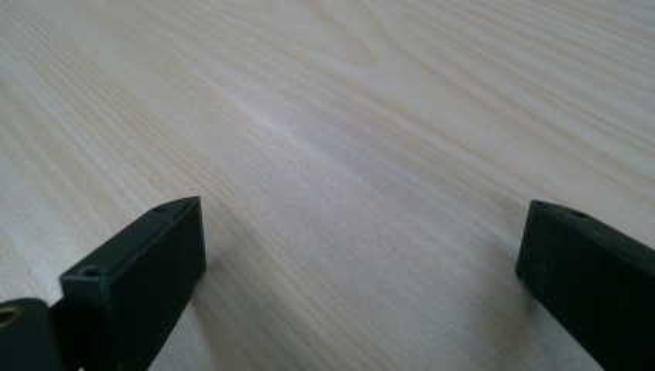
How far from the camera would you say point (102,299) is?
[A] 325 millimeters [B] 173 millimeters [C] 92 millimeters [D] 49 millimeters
D
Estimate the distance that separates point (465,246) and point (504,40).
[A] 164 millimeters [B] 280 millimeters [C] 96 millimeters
C
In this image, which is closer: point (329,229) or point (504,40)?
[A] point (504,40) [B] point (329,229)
B
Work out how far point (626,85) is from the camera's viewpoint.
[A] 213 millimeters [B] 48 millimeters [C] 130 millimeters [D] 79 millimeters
C
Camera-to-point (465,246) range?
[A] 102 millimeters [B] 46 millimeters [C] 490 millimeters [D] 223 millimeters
A
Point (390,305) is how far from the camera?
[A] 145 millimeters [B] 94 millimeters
B
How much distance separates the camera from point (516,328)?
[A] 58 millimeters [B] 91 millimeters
B
